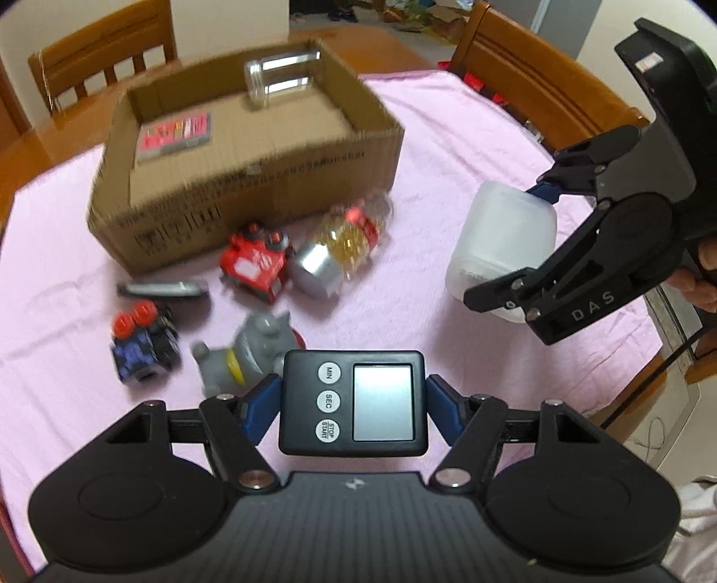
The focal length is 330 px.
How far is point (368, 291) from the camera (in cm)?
25.8
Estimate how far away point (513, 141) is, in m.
0.367
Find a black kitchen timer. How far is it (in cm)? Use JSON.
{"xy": [352, 401], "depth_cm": 13.8}
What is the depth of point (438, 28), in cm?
224.8
